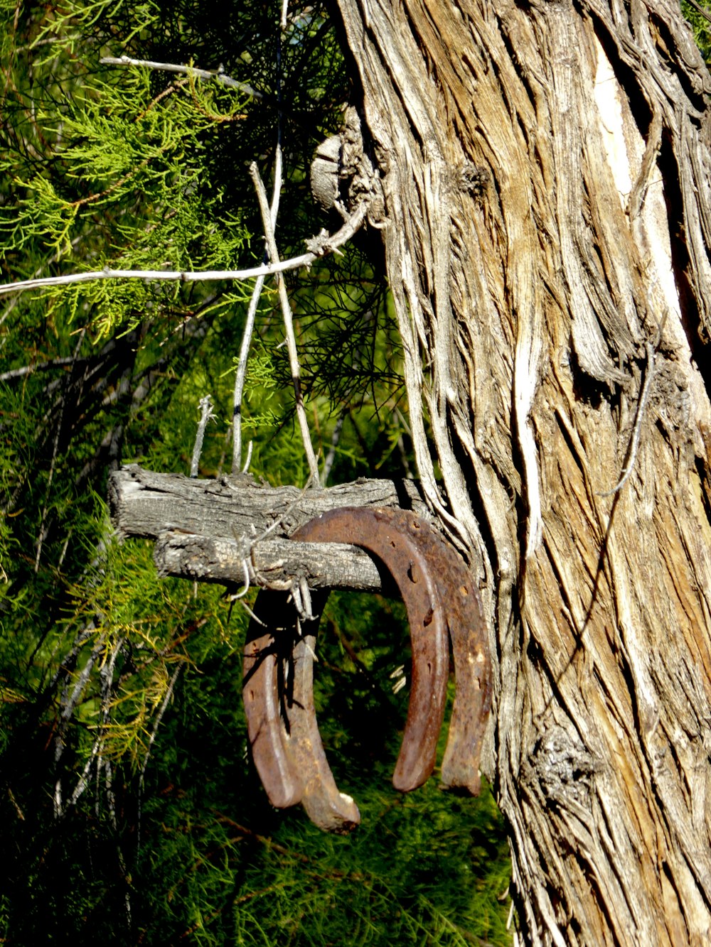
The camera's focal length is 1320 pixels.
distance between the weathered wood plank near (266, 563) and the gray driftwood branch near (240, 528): 4.4 centimeters
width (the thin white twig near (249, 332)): 0.4 centimeters
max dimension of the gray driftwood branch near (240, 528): 14.5 centimeters
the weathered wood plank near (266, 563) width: 2.1 centimeters
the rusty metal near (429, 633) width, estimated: 11.9 centimeters
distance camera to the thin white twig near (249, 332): 67.5 centimeters
